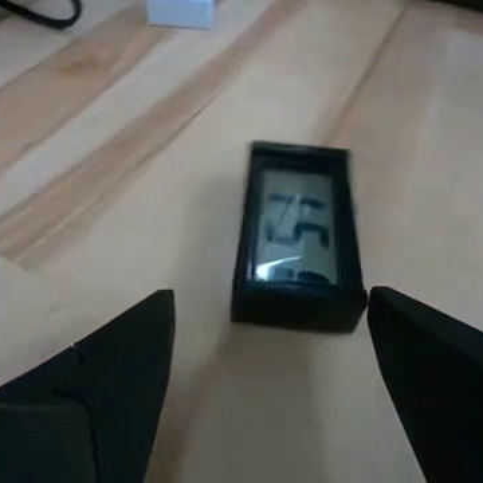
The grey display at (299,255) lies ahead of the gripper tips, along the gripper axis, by 1.4 centimeters.
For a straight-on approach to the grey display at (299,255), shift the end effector 0.5 centimeters to the right and 1.0 centimeters up.
